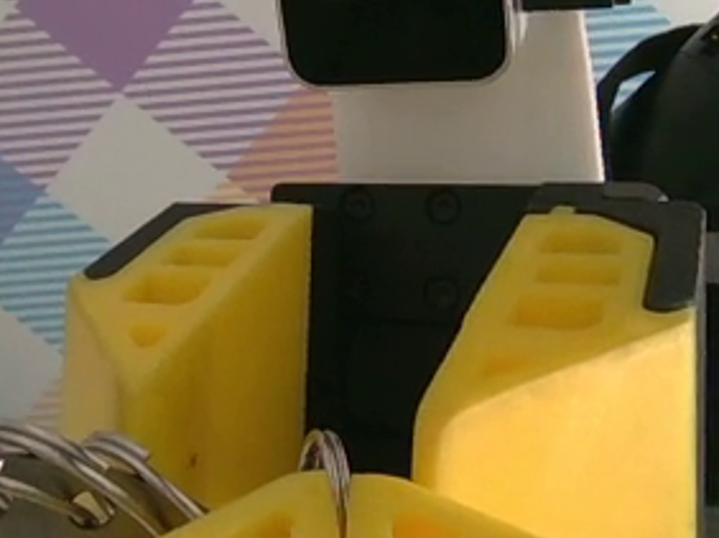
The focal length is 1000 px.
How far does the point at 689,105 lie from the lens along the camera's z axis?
23.6cm

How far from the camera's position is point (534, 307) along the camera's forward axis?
0.120 metres

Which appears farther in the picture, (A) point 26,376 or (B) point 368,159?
(A) point 26,376

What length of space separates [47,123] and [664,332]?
604 mm

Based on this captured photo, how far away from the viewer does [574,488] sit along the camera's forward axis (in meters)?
0.105

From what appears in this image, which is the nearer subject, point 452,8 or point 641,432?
point 641,432

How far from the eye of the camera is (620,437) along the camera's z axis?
4.22 inches

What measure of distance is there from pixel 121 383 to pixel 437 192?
81mm

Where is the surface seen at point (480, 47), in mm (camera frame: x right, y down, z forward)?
(21, -39, 174)

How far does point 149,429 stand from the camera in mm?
111

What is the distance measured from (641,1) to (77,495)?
59.4 centimetres

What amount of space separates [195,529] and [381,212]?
10.4cm

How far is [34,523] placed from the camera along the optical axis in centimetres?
10.4

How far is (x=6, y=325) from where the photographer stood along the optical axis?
27.72 inches

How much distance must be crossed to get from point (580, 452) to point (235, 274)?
0.173ft

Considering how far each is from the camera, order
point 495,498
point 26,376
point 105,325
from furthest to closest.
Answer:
point 26,376, point 105,325, point 495,498

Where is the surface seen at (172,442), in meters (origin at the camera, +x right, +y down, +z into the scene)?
(-0.021, 0.019, 0.115)

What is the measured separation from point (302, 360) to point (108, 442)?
0.187ft

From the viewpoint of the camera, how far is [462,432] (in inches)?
3.81

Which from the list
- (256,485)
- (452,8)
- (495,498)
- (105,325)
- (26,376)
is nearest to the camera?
(495,498)

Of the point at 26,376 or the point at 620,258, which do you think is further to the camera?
the point at 26,376

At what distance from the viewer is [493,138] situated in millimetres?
181

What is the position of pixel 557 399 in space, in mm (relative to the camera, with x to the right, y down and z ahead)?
(20, 13, 102)
